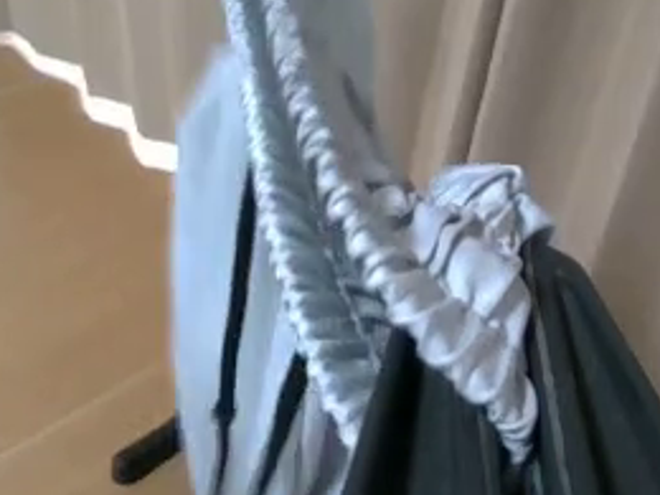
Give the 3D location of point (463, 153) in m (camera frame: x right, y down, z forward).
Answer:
(0.163, -0.112, 0.997)

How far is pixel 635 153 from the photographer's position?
0.818m

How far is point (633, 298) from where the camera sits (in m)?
0.919

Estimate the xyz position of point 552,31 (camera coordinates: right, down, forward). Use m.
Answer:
(0.226, -0.218, 0.831)

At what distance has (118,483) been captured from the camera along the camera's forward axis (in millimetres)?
1071

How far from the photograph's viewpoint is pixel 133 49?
4.371ft

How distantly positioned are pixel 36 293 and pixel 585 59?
876mm

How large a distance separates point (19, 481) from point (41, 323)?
259 mm

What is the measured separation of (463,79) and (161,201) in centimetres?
68.4

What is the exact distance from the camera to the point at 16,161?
151.9 centimetres

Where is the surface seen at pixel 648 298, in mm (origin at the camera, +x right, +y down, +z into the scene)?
(367, 58, 914)

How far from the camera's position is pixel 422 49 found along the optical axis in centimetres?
96.3

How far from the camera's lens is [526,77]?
0.869 meters

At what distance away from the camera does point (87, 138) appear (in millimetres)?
1567

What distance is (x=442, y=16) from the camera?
93.1 centimetres

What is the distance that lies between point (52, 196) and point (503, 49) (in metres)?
0.879
